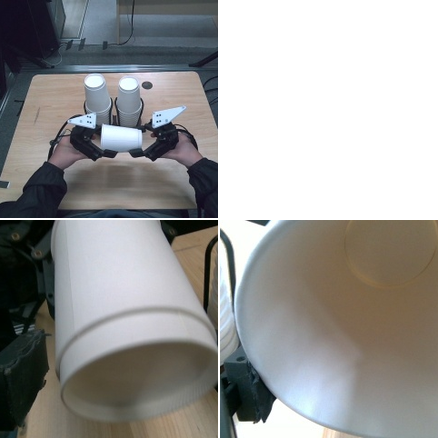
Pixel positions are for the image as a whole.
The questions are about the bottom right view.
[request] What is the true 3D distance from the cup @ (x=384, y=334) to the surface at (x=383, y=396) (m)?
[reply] Straight line: 0.035 m.
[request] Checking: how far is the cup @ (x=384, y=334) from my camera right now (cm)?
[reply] It's roughly 11.0 cm from the lens.
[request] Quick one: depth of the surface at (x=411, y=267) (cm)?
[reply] The depth is 10.5 cm.
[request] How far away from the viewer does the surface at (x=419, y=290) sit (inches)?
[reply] That's 4.2 in.
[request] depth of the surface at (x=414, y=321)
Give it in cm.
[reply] I'd say 10.4 cm.
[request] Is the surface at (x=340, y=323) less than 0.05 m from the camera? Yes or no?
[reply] no
